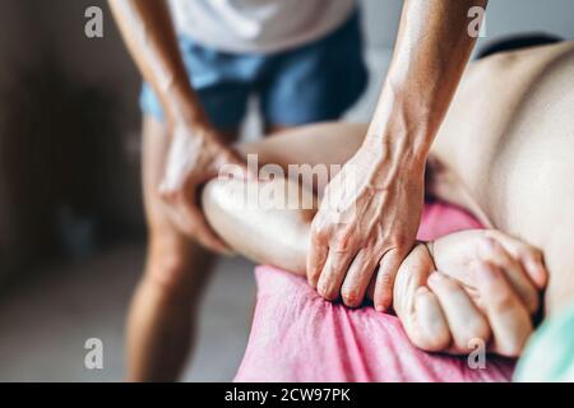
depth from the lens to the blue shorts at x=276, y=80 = 166.6 centimetres.
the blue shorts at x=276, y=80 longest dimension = 38.0 centimetres.
